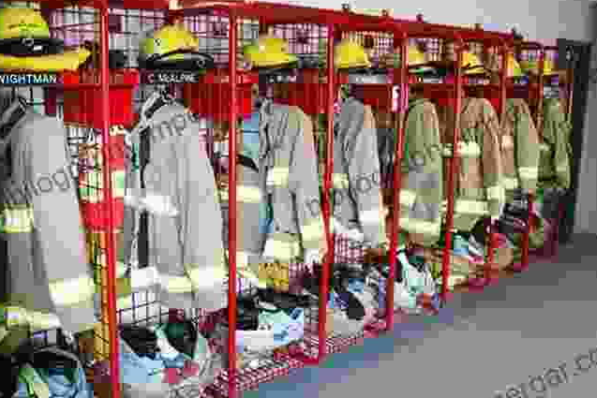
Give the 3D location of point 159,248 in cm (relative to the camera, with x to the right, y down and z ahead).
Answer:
(-66, 24, 286)

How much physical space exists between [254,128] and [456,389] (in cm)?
192

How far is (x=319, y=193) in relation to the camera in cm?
341

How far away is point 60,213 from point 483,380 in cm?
263

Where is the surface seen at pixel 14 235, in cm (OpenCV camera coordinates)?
(-110, 14, 235)

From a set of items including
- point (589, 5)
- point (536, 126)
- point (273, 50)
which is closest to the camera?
point (273, 50)

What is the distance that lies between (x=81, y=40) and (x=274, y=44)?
0.98 m

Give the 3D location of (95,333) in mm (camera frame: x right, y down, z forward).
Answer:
(-994, 660, 2953)

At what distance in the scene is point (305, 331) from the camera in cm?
394

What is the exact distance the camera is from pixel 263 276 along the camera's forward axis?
12.4 feet

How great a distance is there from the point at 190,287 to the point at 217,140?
941mm

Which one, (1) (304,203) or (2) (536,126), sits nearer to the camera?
(1) (304,203)

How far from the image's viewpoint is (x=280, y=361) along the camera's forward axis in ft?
12.0

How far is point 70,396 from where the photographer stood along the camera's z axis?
2.58 metres

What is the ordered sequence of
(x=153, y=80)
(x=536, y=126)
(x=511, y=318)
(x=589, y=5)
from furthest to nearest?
1. (x=589, y=5)
2. (x=536, y=126)
3. (x=511, y=318)
4. (x=153, y=80)

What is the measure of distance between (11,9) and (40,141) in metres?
0.50

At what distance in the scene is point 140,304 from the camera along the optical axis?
11.3 ft

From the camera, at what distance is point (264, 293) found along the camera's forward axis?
383 cm

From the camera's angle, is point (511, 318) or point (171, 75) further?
point (511, 318)

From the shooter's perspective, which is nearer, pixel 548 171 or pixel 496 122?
pixel 496 122

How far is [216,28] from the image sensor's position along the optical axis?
3.57 m

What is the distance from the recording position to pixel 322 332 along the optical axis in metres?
3.64

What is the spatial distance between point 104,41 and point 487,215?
3438 millimetres
